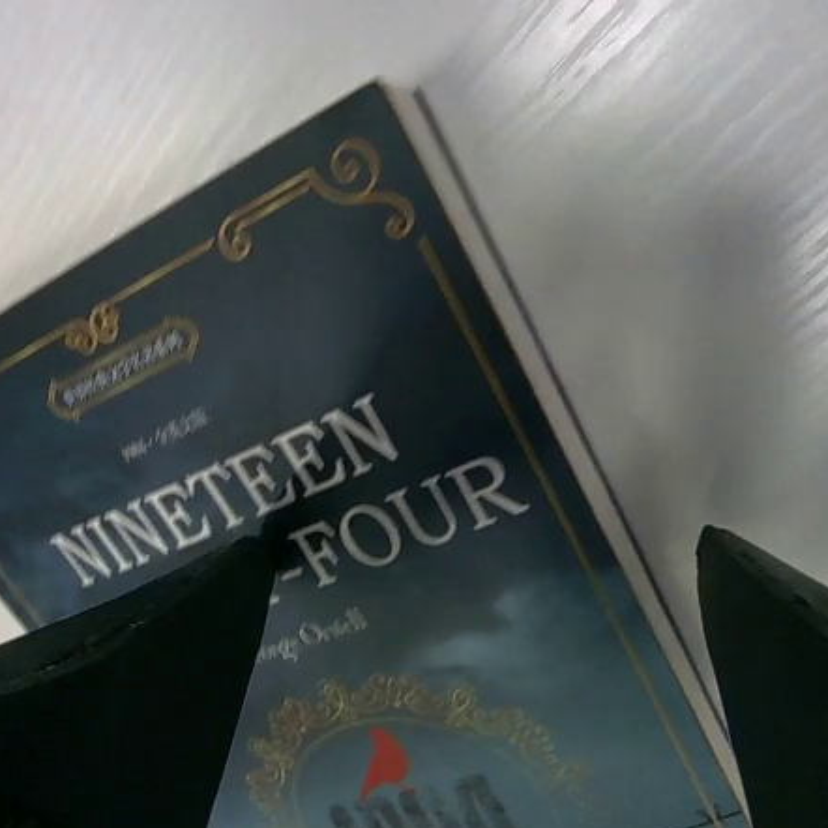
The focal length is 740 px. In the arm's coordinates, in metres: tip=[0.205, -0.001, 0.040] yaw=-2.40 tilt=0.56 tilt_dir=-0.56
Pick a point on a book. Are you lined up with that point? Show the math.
Book: pixel (480, 720)
Going straight down, the gripper lands at: (481, 550)
Offset right in the image ≈ -0.001 m
Offset up in the image ≈ -0.040 m
Image right, in the arm's axes = (cos(yaw), sin(yaw)) = (cos(-2.40), sin(-2.40)) = (-0.737, -0.675)
Image up, in the arm's axes = (-sin(yaw), cos(yaw)) = (0.675, -0.737)
Move = offset right × image right + offset up × image up = -0.001 × (-0.737, -0.675) + (-0.040) × (0.675, -0.737) = (-0.026, 0.030) m
Goal = tip + move = (0.205, -0.001) + (-0.026, 0.030) = (0.179, 0.029) m
Distance to move = √((-0.026)² + 0.030²) = 0.040 m
Lined up (within 0.02 m)? 0.040 ≥ 0.02, so no
